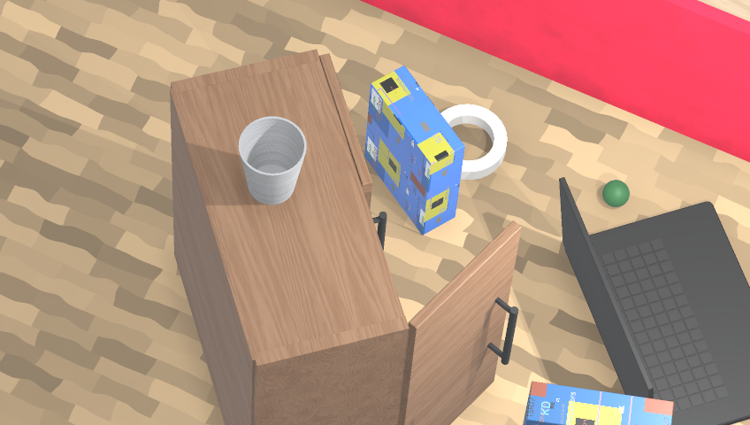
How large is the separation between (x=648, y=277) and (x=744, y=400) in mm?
229

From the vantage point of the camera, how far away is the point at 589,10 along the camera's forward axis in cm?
447.2

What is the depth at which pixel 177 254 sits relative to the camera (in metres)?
4.467

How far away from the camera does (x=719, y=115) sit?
455.0cm

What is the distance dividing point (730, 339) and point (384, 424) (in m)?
0.574

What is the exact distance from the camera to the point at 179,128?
161.47 inches

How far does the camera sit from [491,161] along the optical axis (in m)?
4.573

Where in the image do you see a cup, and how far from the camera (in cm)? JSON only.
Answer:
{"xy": [271, 158], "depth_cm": 403.5}

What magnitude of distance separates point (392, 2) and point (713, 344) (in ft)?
2.336

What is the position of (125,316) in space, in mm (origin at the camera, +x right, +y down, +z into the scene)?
(-354, 147, 4455)

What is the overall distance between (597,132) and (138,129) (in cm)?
67.4

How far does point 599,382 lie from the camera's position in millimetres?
4439

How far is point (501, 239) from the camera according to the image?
401.4 centimetres

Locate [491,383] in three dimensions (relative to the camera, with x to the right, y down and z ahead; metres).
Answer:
(0.164, 0.241, 4.426)

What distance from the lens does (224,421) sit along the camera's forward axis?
172.50 inches

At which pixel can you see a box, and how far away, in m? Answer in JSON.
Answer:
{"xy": [413, 150], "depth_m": 4.388}

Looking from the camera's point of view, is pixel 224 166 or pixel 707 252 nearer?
pixel 224 166

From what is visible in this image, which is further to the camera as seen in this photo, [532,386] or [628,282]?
[628,282]
